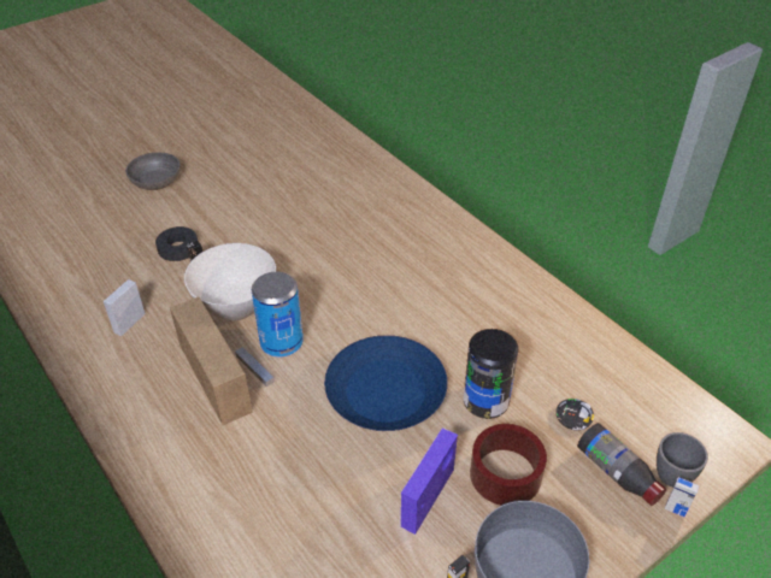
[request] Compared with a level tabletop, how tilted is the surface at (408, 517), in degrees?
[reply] 90°
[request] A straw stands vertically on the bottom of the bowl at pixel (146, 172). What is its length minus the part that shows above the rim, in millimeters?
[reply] 28 mm
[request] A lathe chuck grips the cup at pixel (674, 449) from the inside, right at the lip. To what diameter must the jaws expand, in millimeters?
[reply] 54 mm
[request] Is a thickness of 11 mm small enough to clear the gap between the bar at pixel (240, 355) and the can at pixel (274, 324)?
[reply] Yes
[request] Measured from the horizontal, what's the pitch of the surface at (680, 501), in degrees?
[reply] 90°
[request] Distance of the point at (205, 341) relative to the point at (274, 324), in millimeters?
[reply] 100 mm
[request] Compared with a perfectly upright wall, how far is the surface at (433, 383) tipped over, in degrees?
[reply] 58°
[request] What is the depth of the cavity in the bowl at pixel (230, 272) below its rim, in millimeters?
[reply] 63 mm
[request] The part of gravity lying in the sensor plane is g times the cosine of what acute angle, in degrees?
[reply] 44°
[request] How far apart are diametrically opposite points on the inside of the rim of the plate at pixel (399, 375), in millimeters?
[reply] 172 mm
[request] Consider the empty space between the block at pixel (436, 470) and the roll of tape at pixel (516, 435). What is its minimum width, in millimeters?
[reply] 21 mm
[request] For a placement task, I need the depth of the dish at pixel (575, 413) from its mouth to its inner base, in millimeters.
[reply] 8 mm
